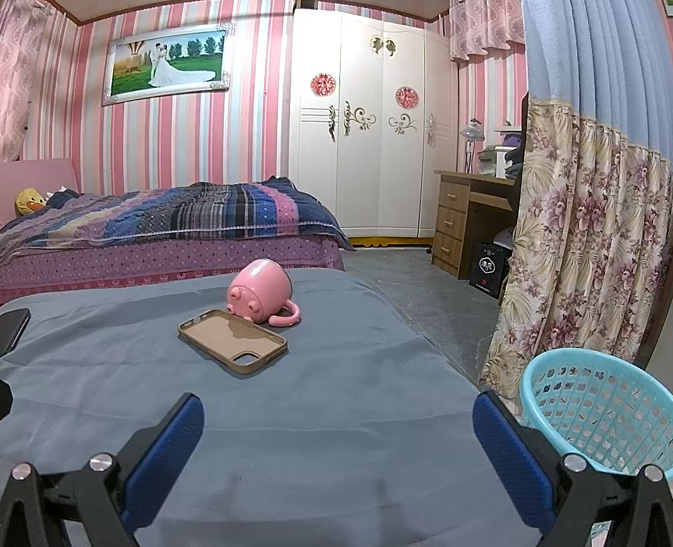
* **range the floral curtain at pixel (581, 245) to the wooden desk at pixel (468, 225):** 133 cm
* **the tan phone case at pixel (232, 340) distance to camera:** 39 cm
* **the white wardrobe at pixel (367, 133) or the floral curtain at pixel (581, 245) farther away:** the white wardrobe
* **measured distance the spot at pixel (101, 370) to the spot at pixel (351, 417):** 29 cm
